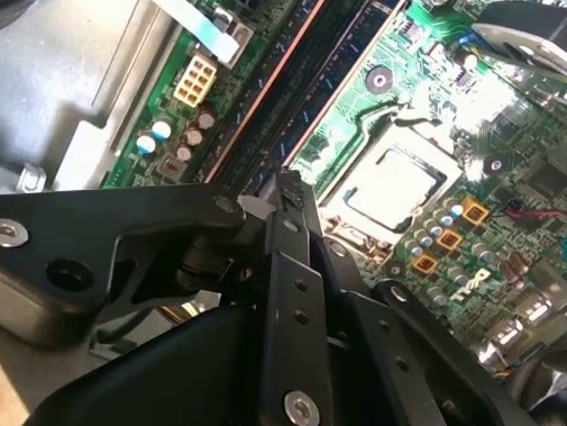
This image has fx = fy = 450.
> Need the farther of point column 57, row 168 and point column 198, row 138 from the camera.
I'd go with point column 57, row 168.
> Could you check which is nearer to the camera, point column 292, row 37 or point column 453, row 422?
The nearer one is point column 453, row 422.
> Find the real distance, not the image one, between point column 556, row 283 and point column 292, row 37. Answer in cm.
They're about 20.1 centimetres apart.
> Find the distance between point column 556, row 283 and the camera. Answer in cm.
Maybe 24.7 centimetres.
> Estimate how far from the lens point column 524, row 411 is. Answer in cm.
About 9.1 centimetres from the camera.
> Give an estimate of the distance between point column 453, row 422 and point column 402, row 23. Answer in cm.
Roughly 15.0 centimetres in a straight line.
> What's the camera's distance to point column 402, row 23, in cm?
The depth is 18.1 centimetres.
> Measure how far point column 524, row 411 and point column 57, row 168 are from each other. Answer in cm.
21.5 centimetres
